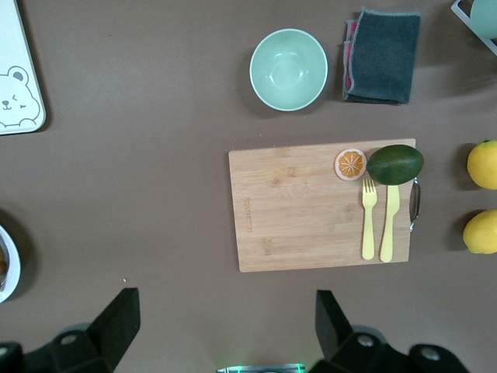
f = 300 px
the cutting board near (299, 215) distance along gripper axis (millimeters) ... 394
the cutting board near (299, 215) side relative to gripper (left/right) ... right
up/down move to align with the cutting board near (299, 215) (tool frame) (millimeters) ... 38 down
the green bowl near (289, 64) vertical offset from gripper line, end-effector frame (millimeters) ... 224 up
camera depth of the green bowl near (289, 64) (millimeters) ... 493
